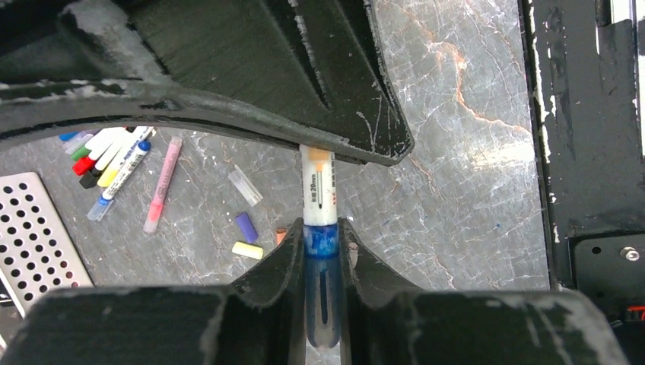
From the look of it, the spot at pixel <454, 40> is 253 millimetres from the camera.
The estimated depth of the spot at pixel <200, 271> from the camera is 379 millimetres.
From where the picture was taken, the spot at pixel <224, 44> is about 75 millimetres away.
The distance between the lens and the spot at pixel <626, 182> is 245 millimetres.
Looking at the spot at pixel <529, 73> and the spot at pixel <13, 195>, the camera sits closer to the spot at pixel <529, 73>.
The straight-line distance between the spot at pixel <529, 73> and the spot at pixel <427, 240> is 158 millimetres.
